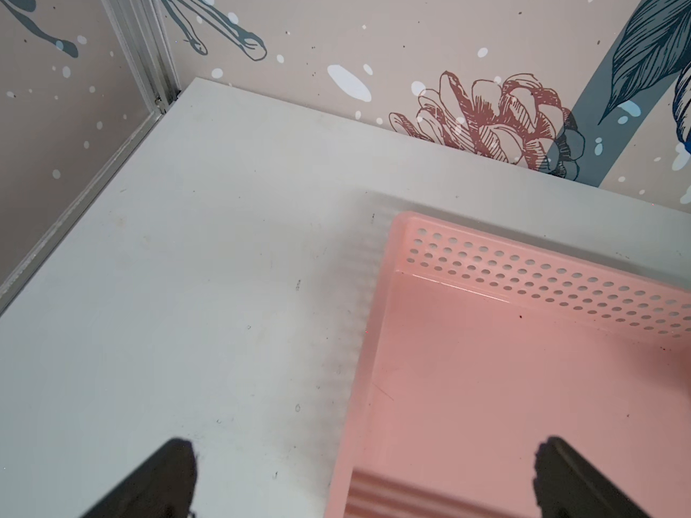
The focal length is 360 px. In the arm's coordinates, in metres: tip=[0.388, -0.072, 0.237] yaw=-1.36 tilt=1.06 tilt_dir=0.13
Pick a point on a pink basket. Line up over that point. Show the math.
Pink basket: pixel (523, 344)
Where the gripper would land: (332, 481)
Offset right in the image ≈ 0.189 m
Offset up in the image ≈ 0.112 m
Image right, in the arm's axes = (cos(yaw), sin(yaw)) = (cos(-1.36), sin(-1.36)) = (0.209, -0.978)
Image up, in the arm's axes = (-sin(yaw), cos(yaw)) = (0.978, 0.209)
Move = offset right × image right + offset up × image up = 0.189 × (0.209, -0.978) + 0.112 × (0.978, 0.209) = (0.149, -0.161) m
New position = tip + move = (0.388, -0.072) + (0.149, -0.161) = (0.537, -0.233) m
Distance to move = √(0.149² + (-0.161)²) = 0.219 m
Already lined up (within 0.02 m)? 0.219 ≥ 0.02, so no
